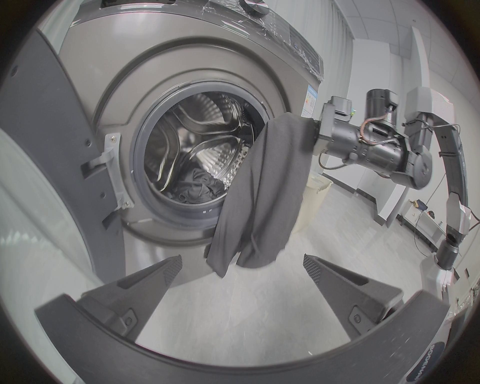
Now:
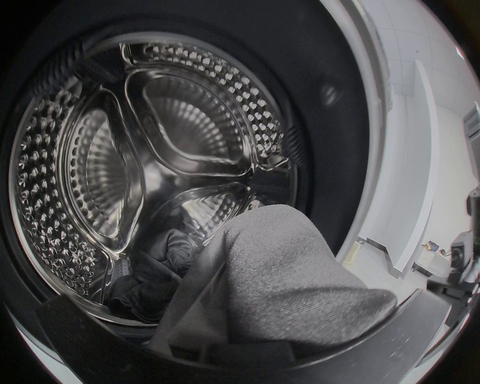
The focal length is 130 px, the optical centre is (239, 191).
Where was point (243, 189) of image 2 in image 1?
[235, 140]
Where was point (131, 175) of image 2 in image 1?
[170, 139]
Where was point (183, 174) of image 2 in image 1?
[198, 134]
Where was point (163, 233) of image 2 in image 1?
[190, 171]
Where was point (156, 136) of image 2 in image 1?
[182, 114]
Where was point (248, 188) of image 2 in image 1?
[238, 139]
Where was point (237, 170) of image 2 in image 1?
[230, 128]
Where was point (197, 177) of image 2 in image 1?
[206, 135]
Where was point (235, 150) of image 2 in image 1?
[227, 115]
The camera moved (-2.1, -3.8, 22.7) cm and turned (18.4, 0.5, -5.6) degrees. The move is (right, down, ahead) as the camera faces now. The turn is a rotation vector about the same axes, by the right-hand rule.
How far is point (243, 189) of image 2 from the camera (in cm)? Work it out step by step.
Match in image 1: (235, 140)
Lens distortion: small
Corrected for the turn = (235, 140) rotated by (-18.4, -0.5, 5.6) degrees = (237, 184)
Parallax in x = 237 - 243 = -6 px, too small to triangulate
Depth ≈ 39.6 cm
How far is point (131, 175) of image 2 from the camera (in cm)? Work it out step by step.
Match in image 1: (170, 139)
Lens distortion: too large to triangulate
Depth ≈ 21.2 cm
